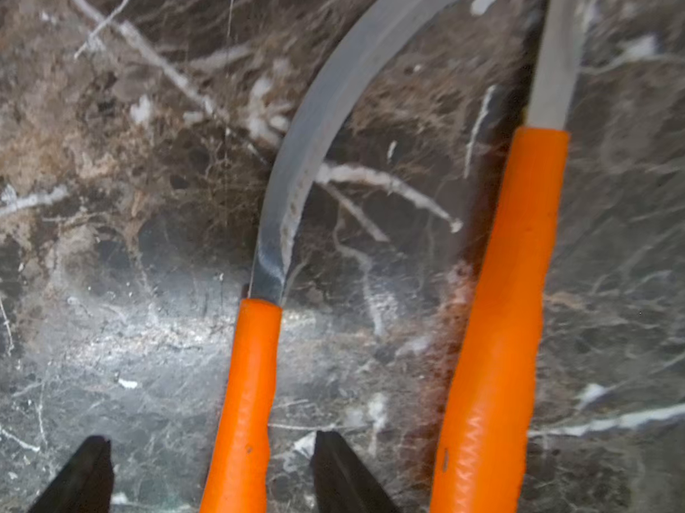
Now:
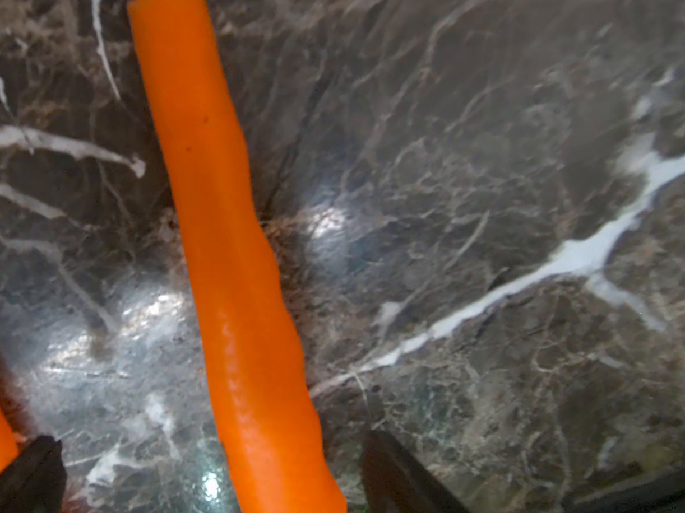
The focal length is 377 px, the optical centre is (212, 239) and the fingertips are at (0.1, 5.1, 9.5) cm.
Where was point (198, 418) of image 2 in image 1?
[405, 426]
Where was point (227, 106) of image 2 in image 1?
[557, 209]
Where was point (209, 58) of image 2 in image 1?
[556, 177]
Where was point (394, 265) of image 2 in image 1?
[611, 357]
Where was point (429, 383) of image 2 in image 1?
[601, 463]
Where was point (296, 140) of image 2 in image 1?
[575, 243]
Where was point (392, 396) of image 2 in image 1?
[566, 463]
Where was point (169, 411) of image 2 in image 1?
[385, 411]
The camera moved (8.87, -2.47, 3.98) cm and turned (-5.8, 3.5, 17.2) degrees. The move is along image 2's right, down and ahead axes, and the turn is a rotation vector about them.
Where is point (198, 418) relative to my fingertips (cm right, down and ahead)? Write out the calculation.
Match in image 1: (405, 426)
Lens distortion: small
Corrected for the turn = (405, 426) rotated by (5.8, -3.5, -17.2) degrees = (409, 319)
Parallax in x = 409 - 198 = 211 px
Pixels from centre = 409 - 212 = 197 px
Depth = (focal length × move right - pixels from centre × move ahead) / parallax = (377 × 8.87 - 197 × 3.98) / 211 = (3343.99 - 784.06) / 211 = 2559.93 / 211 = 12.1 cm
Right of the camera ≈ -0.5 cm
Down from the camera ≈ 5.4 cm
From the fingertips = (right, down, depth) - fingertips = (-0.5, 5.4, 12.1) - (0.1, 5.1, 9.5) = (-0.6, 0.3, 2.6) cm
Would the fingertips close on that exact spot? no
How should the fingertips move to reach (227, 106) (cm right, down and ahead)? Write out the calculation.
Match in image 1: (557, 209)
Lens distortion: small
Corrected for the turn = (557, 209) rotated by (5.8, -3.5, -17.2) degrees = (497, 78)
Parallax in x = 497 - 227 = 270 px
Pixels from centre = 497 - 212 = 285 px
Depth = (focal length × move right - pixels from centre × move ahead) / parallax = (377 × 8.87 - 285 × 3.98) / 270 = (3343.99 - 1134.3) / 270 = 2209.69 / 270 = 8.2 cm
Right of the camera ≈ 0.3 cm
Down from the camera ≈ -2.7 cm
From the fingertips = (right, down, depth) - fingertips = (0.3, -2.7, 8.2) - (0.1, 5.1, 9.5) = (0.2, -7.8, -1.3) cm
Would the fingertips close on that exact spot? no
